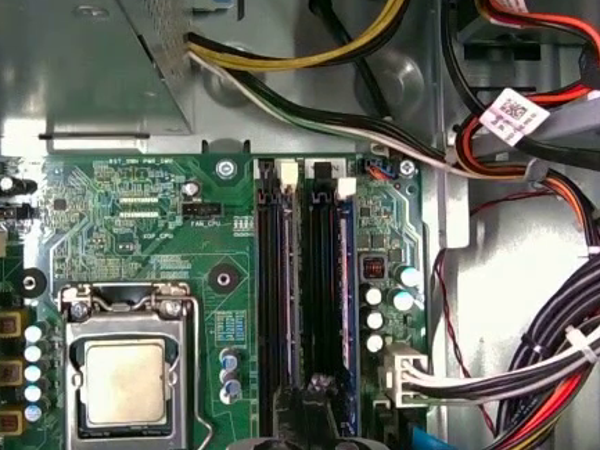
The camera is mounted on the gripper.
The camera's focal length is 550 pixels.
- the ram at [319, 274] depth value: 21.3 cm
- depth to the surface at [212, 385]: 21.7 cm
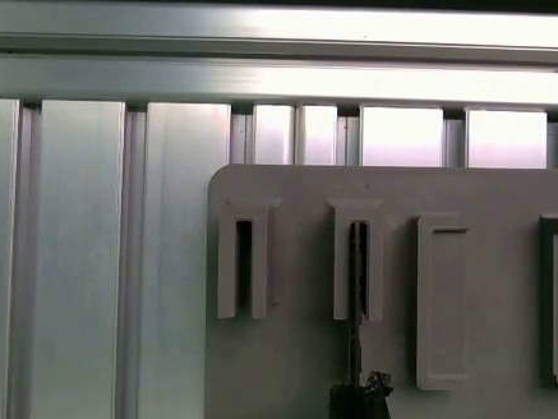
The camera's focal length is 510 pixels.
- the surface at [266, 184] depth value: 18.2 cm
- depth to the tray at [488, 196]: 17.6 cm
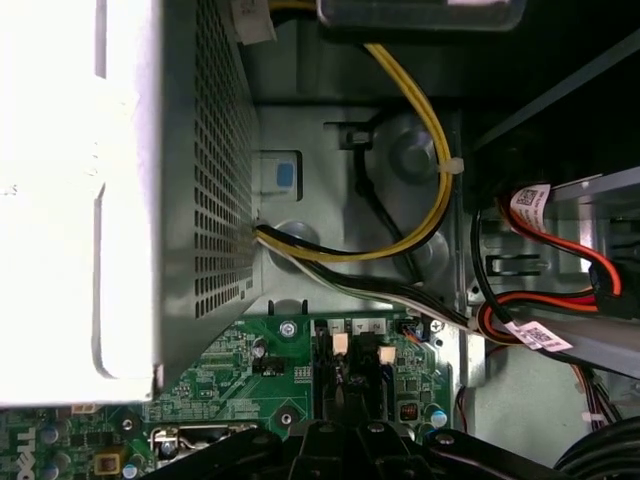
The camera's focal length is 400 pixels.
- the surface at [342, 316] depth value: 19.6 cm
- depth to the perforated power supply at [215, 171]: 9.1 cm
